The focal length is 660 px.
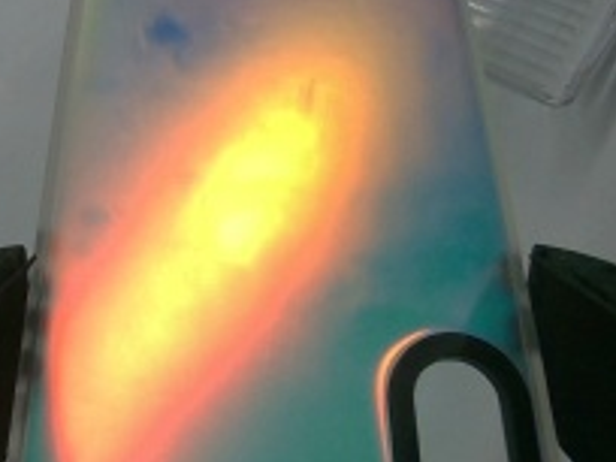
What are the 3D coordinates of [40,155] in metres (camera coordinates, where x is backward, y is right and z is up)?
(-0.287, -0.123, 0.035)

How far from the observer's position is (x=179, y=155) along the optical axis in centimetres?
9.4

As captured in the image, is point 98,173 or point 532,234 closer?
point 98,173

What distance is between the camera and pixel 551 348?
3.42 inches

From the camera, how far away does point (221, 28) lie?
10.6 cm

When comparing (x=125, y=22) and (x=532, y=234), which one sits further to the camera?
(x=532, y=234)

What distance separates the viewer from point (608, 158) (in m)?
0.31

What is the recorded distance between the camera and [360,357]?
8.3cm

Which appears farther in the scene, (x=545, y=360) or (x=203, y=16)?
(x=203, y=16)

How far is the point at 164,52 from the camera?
0.10 m

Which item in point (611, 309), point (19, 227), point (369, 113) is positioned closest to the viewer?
point (611, 309)

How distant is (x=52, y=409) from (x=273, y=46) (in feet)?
0.21

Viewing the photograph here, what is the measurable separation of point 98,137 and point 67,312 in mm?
27

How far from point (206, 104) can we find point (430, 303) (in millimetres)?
43

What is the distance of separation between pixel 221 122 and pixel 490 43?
0.855 feet

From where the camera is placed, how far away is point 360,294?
0.09 meters

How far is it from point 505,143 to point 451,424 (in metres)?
0.13

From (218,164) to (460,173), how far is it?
34mm

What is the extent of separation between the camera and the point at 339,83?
0.10 m

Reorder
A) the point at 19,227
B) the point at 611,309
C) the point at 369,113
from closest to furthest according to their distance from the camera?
1. the point at 611,309
2. the point at 369,113
3. the point at 19,227

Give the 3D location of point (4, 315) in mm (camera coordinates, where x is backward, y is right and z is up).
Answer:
(-78, -38, -11)

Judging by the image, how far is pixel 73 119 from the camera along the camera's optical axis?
9.5 centimetres

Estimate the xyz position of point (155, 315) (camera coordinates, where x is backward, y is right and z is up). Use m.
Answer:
(-0.083, -0.020, -0.011)
